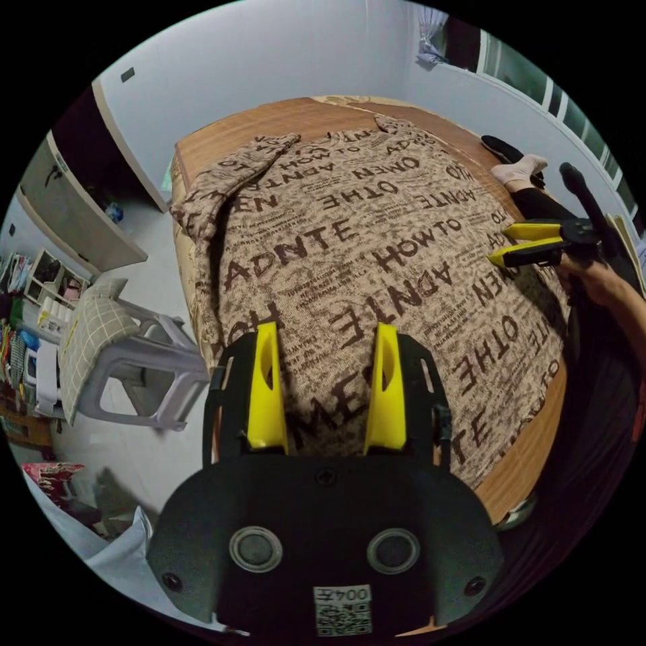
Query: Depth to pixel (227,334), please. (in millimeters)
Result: 198 mm.
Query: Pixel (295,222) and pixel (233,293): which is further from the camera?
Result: Pixel (295,222).
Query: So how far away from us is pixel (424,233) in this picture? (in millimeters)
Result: 253 mm.
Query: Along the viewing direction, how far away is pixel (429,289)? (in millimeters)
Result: 223 mm.
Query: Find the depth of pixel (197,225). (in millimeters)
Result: 204 mm.
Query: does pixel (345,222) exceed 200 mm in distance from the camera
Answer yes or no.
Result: Yes.
